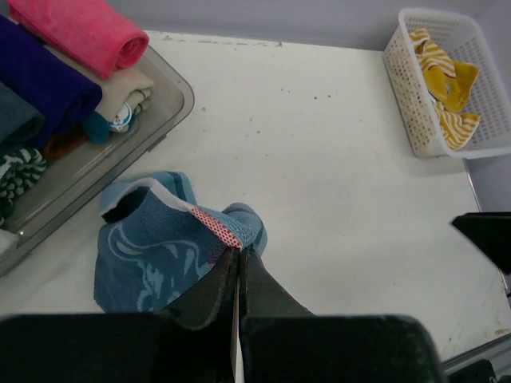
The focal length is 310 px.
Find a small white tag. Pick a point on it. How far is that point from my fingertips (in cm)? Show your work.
Where the fingertips would meet: pixel (243, 245), depth: about 14.8 cm
Small white tag: pixel (124, 115), depth: about 43.9 cm
Ahead = object depth - fingertip depth = 43.9 - 14.8 = 29.1 cm
Right of the fingertips: about -18.5 cm
Down from the fingertips: about -13.6 cm
Distance = sqrt(ahead^2 + right^2 + down^2) = sqrt(29.1^2 + (-18.5)^2 + (-13.6)^2) = 37.1 cm
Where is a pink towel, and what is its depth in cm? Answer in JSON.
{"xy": [88, 29], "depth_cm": 38.5}
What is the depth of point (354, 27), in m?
0.693
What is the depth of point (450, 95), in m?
0.755
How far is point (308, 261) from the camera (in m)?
0.558
